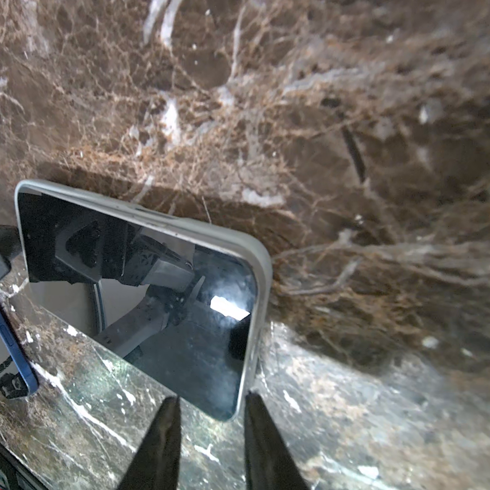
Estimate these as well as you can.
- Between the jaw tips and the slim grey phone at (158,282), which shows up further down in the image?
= the jaw tips
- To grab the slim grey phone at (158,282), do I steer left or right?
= left
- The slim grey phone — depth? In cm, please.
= 12.2
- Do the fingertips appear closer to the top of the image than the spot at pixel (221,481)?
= yes
